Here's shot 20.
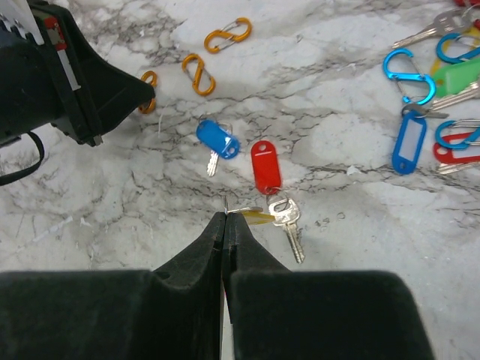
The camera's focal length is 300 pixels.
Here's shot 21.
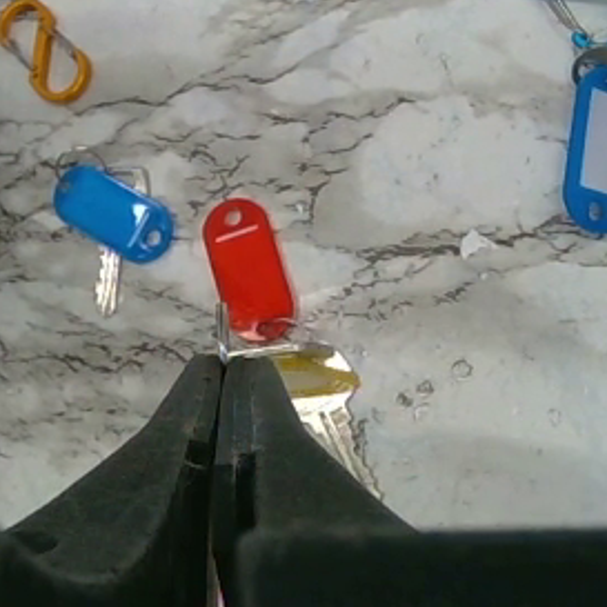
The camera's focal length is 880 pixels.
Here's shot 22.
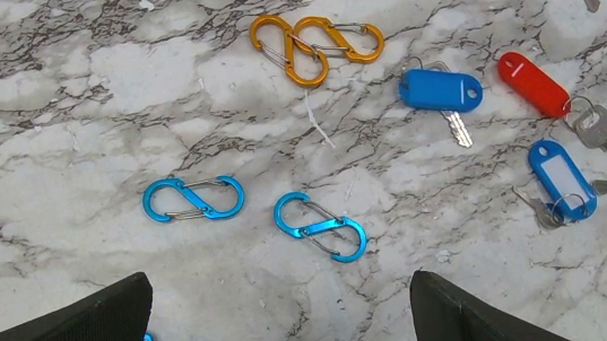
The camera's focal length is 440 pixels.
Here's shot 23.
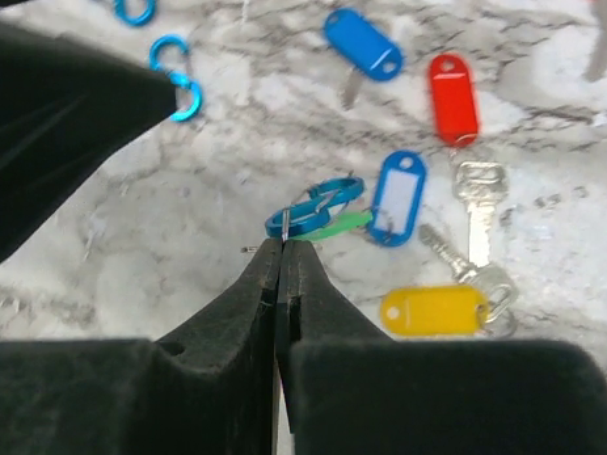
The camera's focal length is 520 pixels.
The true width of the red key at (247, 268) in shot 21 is 2.3 cm.
